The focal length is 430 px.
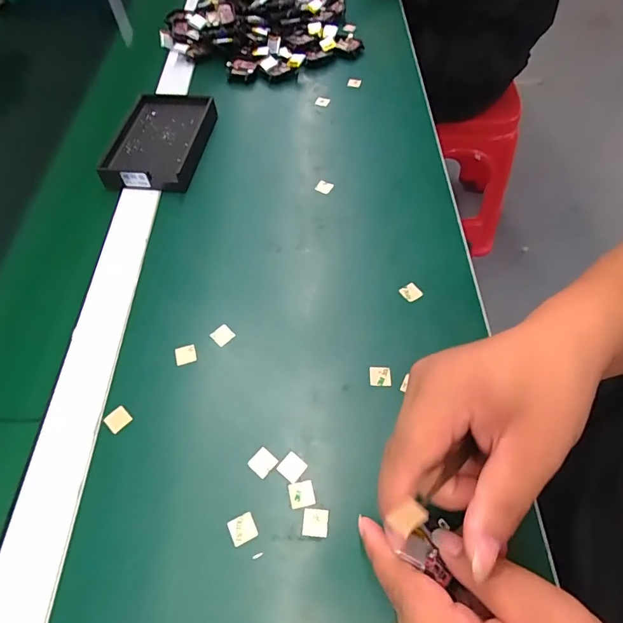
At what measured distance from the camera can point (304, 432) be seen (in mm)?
305

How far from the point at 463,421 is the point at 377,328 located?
153mm

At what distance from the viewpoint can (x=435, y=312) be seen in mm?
364

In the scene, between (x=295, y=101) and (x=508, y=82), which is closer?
(x=295, y=101)

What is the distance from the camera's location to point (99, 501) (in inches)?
10.96

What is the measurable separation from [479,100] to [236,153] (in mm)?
809

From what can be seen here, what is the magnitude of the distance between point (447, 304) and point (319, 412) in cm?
14.8

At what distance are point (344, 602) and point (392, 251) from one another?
10.55 inches

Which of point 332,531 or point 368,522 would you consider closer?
point 368,522

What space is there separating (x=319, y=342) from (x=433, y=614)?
0.19m

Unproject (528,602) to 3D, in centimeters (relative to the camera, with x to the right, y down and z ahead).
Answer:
(9.8, 13.1, 19.3)

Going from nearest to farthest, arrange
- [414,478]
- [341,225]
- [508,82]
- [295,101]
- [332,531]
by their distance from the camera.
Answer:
[414,478], [332,531], [341,225], [295,101], [508,82]

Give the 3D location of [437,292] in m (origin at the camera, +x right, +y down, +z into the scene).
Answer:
(0.109, -0.017, 0.373)

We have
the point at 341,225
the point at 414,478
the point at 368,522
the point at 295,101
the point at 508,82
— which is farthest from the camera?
the point at 508,82

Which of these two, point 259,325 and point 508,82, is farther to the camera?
point 508,82

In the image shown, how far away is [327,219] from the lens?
0.41 m

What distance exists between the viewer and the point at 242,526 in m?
0.27

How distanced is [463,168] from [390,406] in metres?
1.39

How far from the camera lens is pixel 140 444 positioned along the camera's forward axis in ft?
0.99

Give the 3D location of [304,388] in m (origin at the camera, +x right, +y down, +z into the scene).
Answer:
(-0.005, 0.058, 0.323)

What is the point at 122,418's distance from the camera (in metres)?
0.31

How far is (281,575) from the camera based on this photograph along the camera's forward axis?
0.26m

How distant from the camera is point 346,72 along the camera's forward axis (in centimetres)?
56.2
